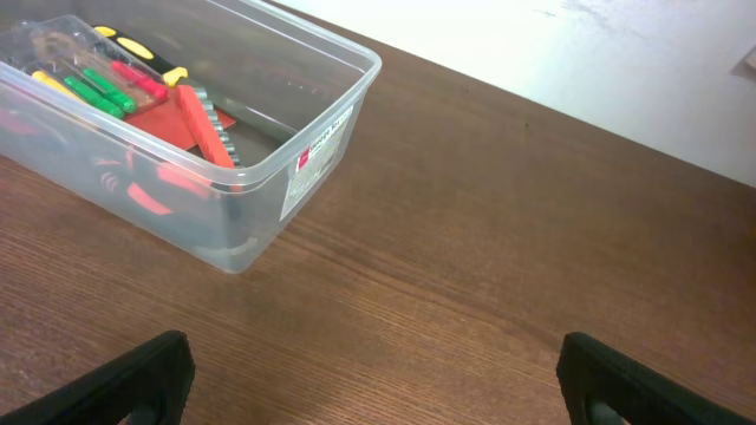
What distance lies between the container seen at 292,74 and the tips of the gripper? A rough figure will do. Tell me briefly.
Estimated at 12 inches.
